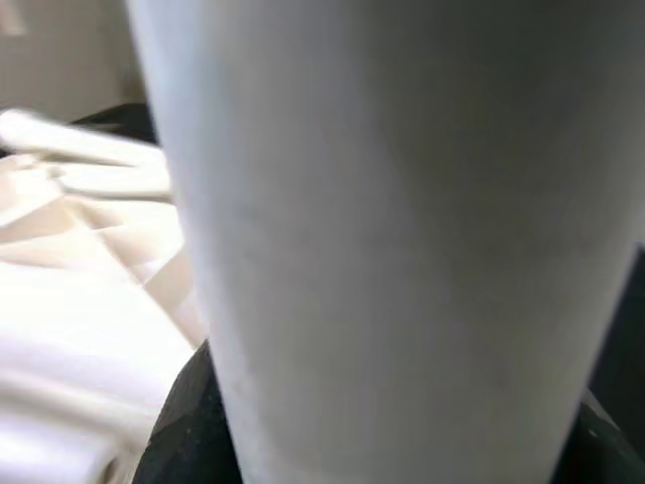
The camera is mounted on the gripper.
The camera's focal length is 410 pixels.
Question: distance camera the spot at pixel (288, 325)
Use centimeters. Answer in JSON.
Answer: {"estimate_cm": 5.3}

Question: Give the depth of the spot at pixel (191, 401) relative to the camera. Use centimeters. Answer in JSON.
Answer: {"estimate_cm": 6.1}

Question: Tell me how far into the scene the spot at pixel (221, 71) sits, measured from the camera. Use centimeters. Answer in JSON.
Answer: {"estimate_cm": 4.4}

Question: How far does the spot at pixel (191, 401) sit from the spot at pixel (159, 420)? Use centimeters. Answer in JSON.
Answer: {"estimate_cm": 0.6}

